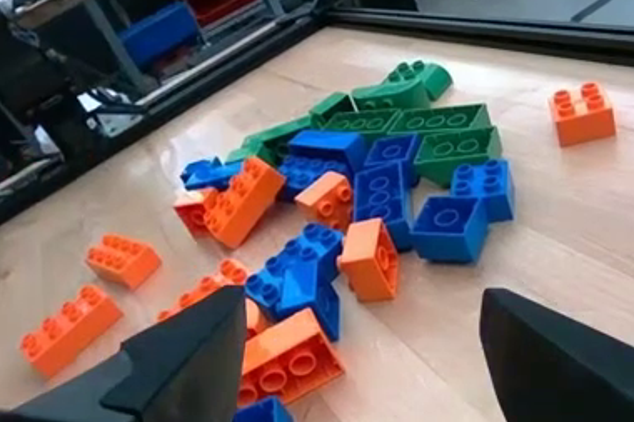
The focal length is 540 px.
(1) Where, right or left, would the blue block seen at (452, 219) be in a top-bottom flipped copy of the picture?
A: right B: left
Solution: A
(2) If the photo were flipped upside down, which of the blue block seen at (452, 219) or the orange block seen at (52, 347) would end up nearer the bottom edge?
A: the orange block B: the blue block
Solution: B
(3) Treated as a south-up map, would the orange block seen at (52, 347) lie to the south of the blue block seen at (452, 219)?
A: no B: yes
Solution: A
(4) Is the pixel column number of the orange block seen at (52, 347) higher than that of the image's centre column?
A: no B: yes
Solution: A
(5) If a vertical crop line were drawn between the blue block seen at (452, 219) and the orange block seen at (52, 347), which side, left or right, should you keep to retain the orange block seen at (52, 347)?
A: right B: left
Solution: B
